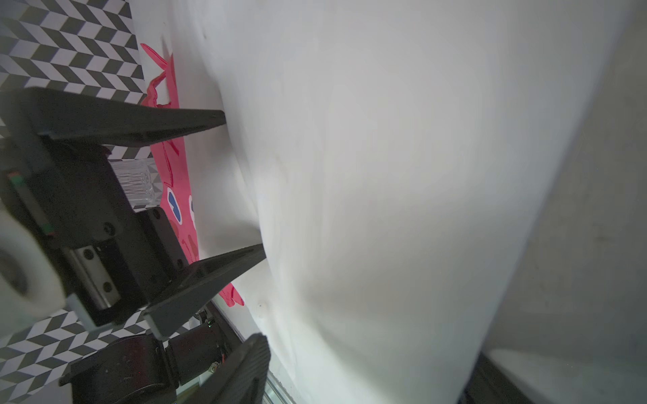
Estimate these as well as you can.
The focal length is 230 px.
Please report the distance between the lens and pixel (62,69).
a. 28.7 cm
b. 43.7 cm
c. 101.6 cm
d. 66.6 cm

b.

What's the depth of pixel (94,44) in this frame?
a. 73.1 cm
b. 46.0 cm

b.

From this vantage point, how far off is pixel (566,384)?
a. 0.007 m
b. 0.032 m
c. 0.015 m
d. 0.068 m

d.

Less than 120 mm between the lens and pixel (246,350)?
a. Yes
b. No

a.

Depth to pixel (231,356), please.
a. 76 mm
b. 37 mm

a.

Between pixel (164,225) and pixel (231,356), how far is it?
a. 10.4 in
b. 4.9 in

b.

